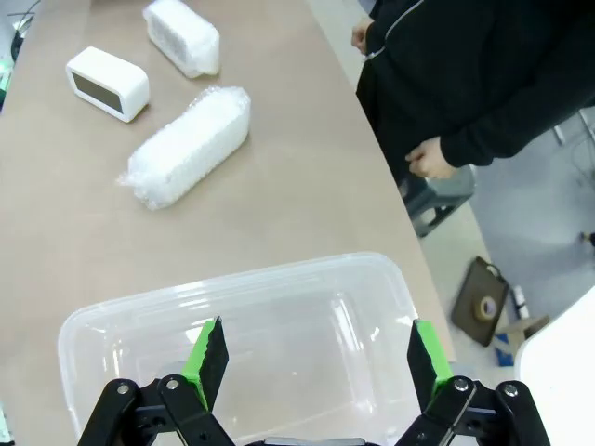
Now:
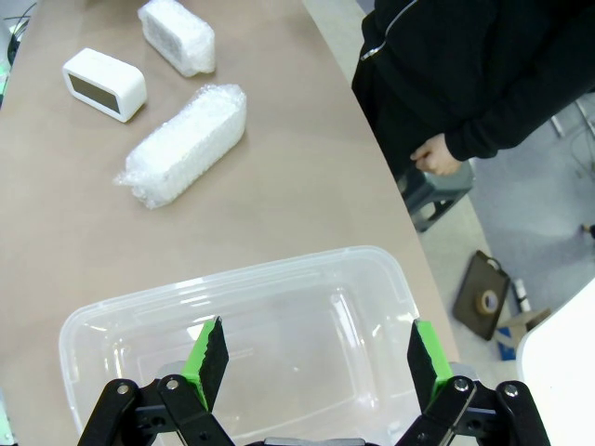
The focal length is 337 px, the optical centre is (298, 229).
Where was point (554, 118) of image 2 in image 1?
[556, 126]
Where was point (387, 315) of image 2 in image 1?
[386, 320]
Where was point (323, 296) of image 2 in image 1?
[324, 302]
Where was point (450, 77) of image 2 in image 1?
[454, 84]
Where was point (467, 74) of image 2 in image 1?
[470, 81]
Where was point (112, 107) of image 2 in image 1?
[116, 107]
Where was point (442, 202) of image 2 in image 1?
[443, 207]
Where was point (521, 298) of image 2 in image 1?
[519, 305]
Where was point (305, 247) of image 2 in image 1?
[306, 252]
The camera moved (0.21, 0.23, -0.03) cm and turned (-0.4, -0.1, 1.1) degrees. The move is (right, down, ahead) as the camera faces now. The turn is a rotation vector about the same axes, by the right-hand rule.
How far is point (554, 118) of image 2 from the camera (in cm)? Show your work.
Same point in image 1: (556, 126)
Lens distortion: too large to triangulate
Depth ≈ 225.0 cm
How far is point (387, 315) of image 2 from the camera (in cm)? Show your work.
Same point in image 1: (386, 320)
Lens distortion: small
Corrected for the turn = (386, 320) rotated by (0.4, 0.1, -1.1) degrees = (388, 316)
Shift in x = 388 - 387 = 1 px, too small to triangulate
Depth ≈ 34.1 cm
